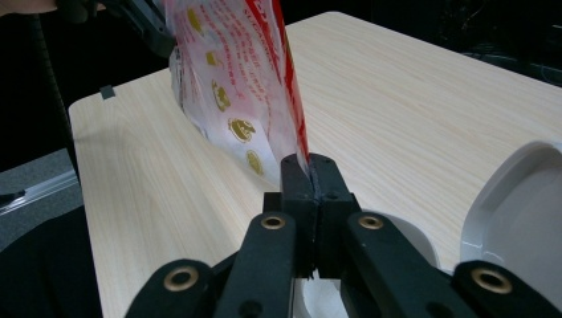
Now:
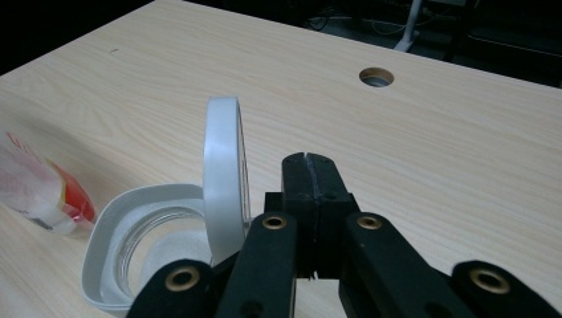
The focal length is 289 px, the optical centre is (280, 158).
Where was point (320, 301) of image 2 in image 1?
out of view
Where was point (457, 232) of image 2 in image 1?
out of view
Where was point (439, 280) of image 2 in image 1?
on the gripper
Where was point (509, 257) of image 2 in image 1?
out of view
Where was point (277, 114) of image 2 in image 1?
[451, 154]
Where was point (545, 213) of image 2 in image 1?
out of view
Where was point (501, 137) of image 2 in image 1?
out of view
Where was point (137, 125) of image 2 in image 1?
hidden
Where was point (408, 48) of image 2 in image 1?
out of view
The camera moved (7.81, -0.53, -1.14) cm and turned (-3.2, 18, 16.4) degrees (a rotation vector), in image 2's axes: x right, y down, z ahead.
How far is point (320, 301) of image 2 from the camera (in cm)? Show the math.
Same point in image 1: out of view, so can't triangulate
Estimated depth ≈ 23.3 cm
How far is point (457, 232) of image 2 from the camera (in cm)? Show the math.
Same point in image 1: out of view, so can't triangulate
Estimated depth ≈ 26.4 cm
